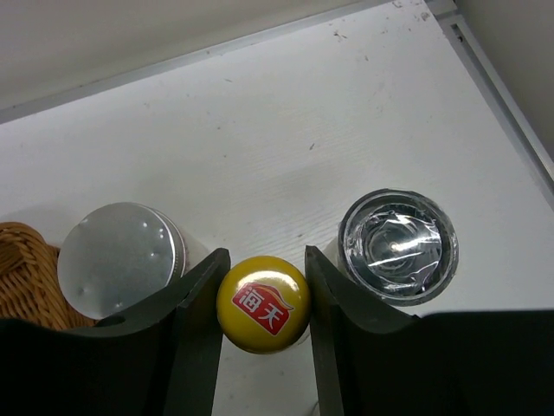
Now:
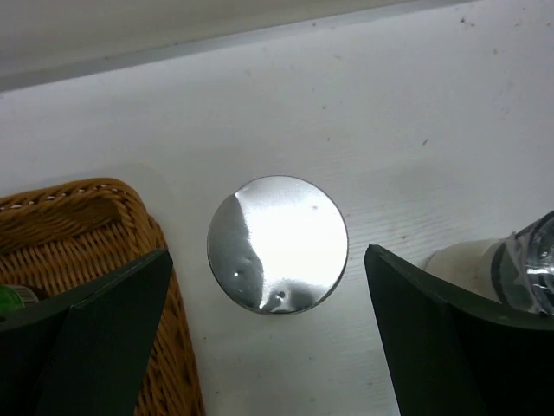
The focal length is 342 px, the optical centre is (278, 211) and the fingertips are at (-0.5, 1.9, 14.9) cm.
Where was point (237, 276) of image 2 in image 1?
[80, 294]
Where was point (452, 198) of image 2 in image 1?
[340, 194]
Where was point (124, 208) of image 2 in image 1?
[25, 248]
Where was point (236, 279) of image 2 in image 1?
[80, 296]
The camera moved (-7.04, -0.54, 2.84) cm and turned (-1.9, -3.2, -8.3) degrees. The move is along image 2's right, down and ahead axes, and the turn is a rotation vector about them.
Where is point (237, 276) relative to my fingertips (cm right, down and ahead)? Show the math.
In image 1: (80, 294)
Lens distortion: small
Corrected for the turn = (80, 294) rotated by (1.9, 3.2, 8.3) degrees = (97, 253)
Disparity in x = 97 - 237 = -140 px
Pixels from centre = 97 - 278 = -181 px
Depth = (focal length · move right - pixels from centre · move ahead) / disparity = (342 · (-7.04) - (-181) · 2.84) / (-140) = (-2407.68 - (-514.04)) / (-140) = -1893.64 / (-140) = 13.5 cm
Right of the camera = (x - centre x) · depth / focal length = (237 - 278) · 13.5 / 342 = -1.6 cm
Down from the camera = (y - centre y) · depth / focal length = (276 - 211) · 13.5 / 342 = 2.6 cm
Offset = (right, down, depth) - fingertips = (-1.6, 2.6, 13.5) - (-0.5, 1.9, 14.9) = (-1.1, 0.7, -1.4) cm
Between the fingers? yes
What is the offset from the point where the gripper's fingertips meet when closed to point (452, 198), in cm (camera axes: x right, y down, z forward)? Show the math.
In image 1: (340, 194)
Lens distortion: small
Corrected for the turn = (340, 194) rotated by (1.9, 3.2, 8.3) degrees = (363, 193)
Disparity in x = 363 - 452 = -89 px
Pixels from centre = 363 - 278 = 85 px
Depth = (focal length · move right - pixels from centre · move ahead) / disparity = (342 · (-7.04) - 85 · 2.84) / (-89) = (-2407.68 - 241.4) / (-89) = -2649.08 / (-89) = 29.8 cm
Right of the camera = (x - centre x) · depth / focal length = (452 - 278) · 29.8 / 342 = 15.2 cm
Down from the camera = (y - centre y) · depth / focal length = (198 - 211) · 29.8 / 342 = -1.1 cm
Offset = (right, down, depth) - fingertips = (15.2, -1.1, 29.8) - (-0.5, 1.9, 14.9) = (15.7, -3.0, 14.9) cm
Between the fingers? no
